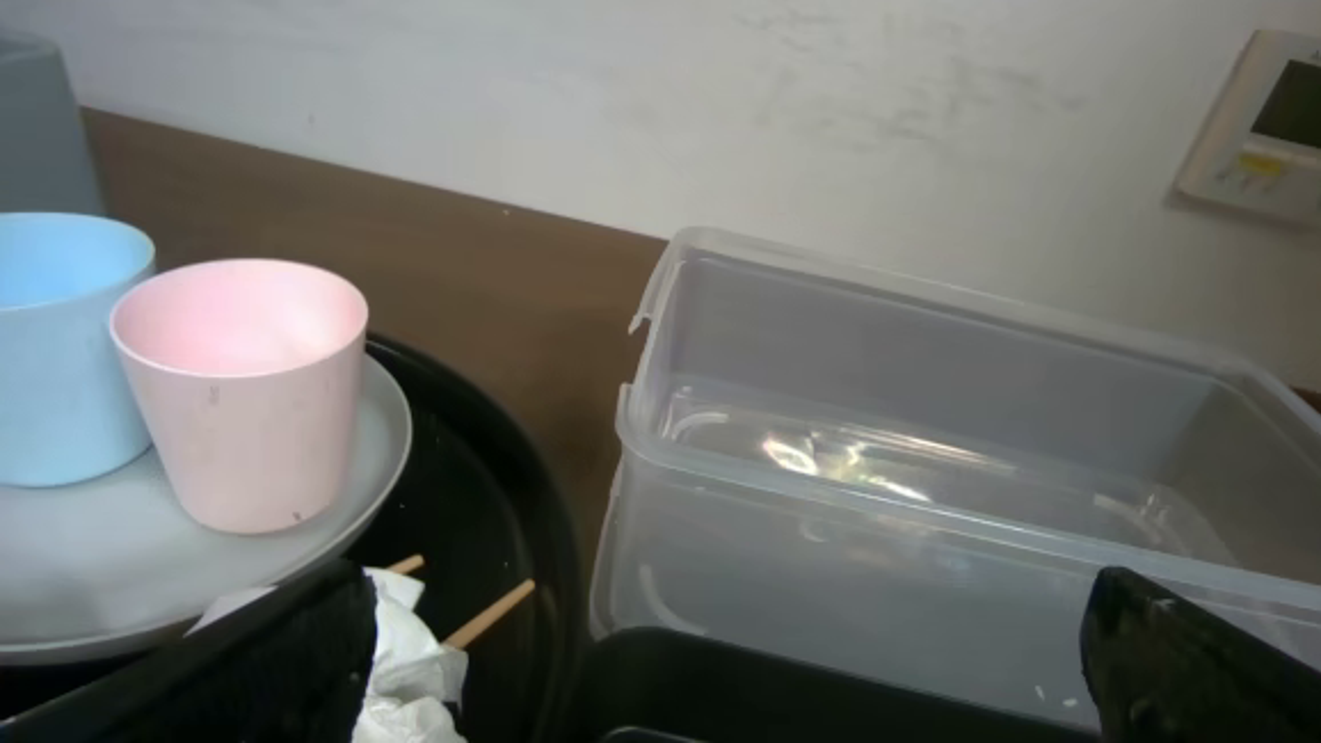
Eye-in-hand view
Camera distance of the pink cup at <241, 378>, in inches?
9.2 inches
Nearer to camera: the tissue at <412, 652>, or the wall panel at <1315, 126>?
The tissue
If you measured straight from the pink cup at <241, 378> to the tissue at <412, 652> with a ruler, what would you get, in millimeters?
104 millimeters
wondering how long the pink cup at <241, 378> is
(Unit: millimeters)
104 millimeters
